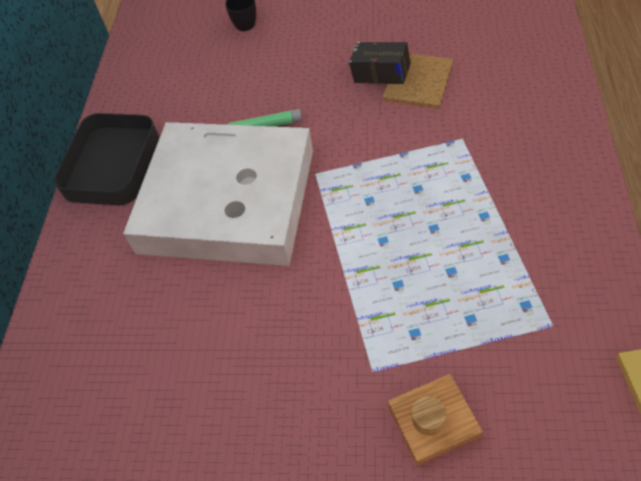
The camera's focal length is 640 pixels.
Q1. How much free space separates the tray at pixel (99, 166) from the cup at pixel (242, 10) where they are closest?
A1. 23.6 cm

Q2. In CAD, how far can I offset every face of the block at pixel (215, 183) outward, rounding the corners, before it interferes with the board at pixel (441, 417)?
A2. 21.5 cm

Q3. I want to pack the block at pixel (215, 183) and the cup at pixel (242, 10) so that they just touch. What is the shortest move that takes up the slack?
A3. 24.7 cm

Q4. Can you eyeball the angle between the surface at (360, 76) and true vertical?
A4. 0°

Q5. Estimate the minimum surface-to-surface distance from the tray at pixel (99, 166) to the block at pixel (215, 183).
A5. 2.7 cm

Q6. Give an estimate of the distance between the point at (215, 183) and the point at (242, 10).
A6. 35.6 cm

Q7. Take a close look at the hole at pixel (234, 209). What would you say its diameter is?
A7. 2.7 cm

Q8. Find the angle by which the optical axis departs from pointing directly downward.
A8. 34°

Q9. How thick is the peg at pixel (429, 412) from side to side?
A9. 3.4 cm

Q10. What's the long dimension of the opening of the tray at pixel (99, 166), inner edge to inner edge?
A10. 14.0 cm

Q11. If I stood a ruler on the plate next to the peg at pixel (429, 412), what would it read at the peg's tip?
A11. 2.1 cm

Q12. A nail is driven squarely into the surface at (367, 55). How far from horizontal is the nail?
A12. 81°

